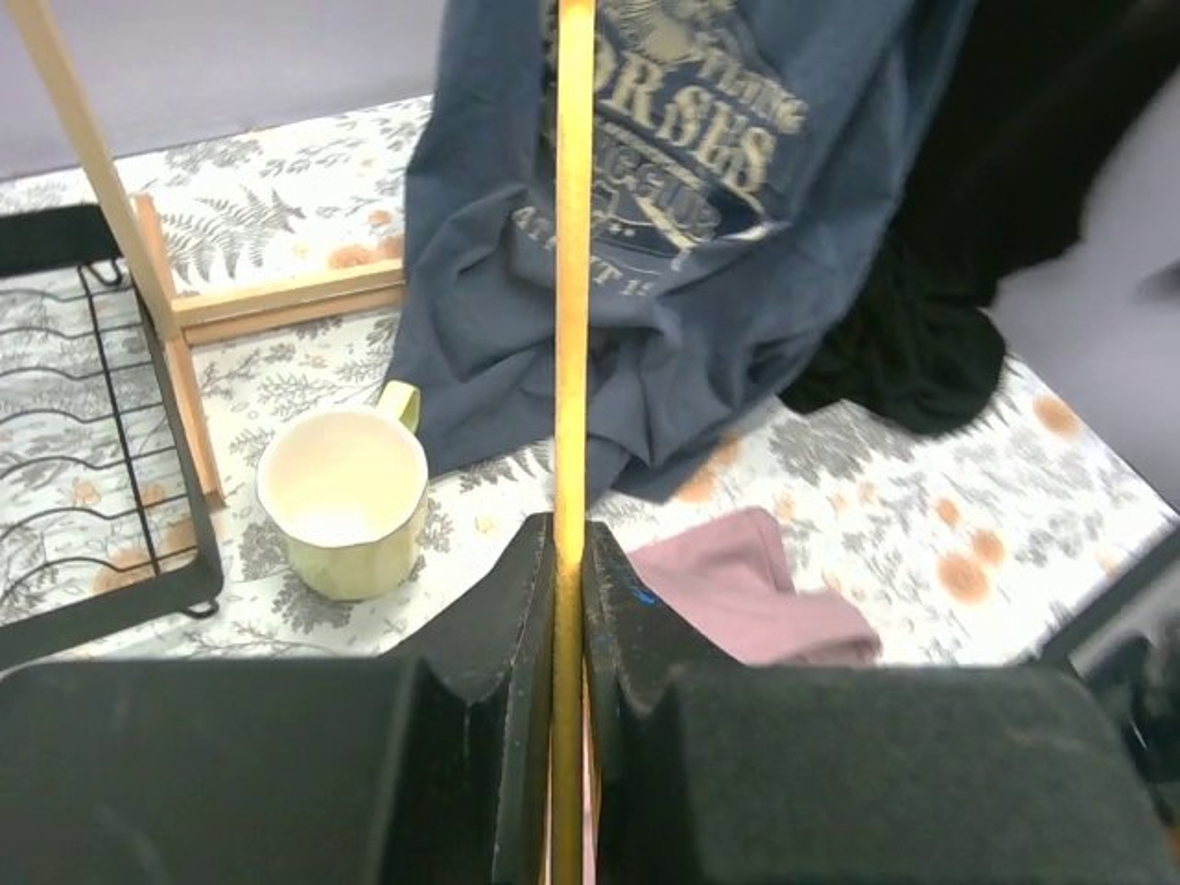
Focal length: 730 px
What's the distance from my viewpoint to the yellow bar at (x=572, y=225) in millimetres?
125 mm

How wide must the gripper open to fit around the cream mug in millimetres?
80 mm

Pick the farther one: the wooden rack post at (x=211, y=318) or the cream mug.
the wooden rack post

